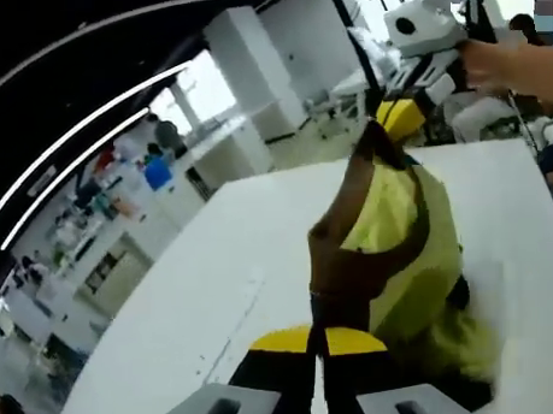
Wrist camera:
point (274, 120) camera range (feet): 13
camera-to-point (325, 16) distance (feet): 11
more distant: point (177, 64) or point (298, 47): point (177, 64)
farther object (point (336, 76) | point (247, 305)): point (336, 76)
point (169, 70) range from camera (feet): 15
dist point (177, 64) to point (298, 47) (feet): 9
